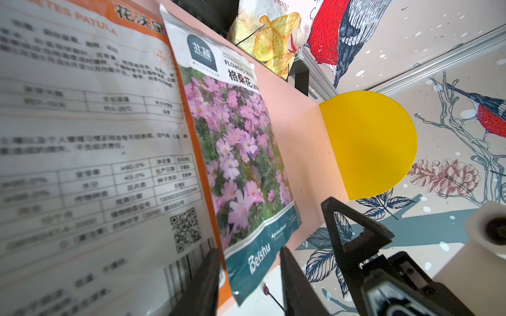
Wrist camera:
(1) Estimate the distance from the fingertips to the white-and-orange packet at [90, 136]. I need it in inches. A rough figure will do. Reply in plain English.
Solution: The fingertips are 3 inches from the white-and-orange packet at [90, 136].
